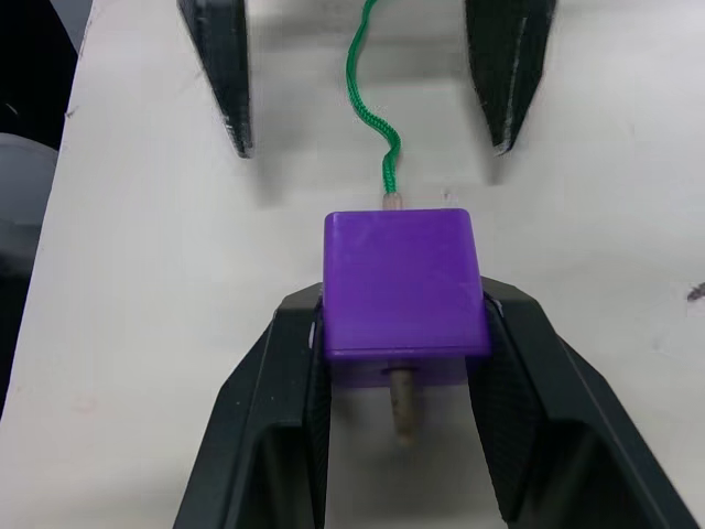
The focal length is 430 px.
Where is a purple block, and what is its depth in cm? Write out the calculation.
Pixel: (402, 289)
Edges: (322, 300), (481, 295)
Span in the image = sqrt((481 - 322)**2 + (300 - 295)**2) = 159 px
Real span ~ 2.8 cm
Distance from the camera = focal length * real span / span in the image = 430 * 2.8 / 159 = 7.6 cm
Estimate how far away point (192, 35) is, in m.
0.093
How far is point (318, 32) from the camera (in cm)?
14.1
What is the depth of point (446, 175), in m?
0.117
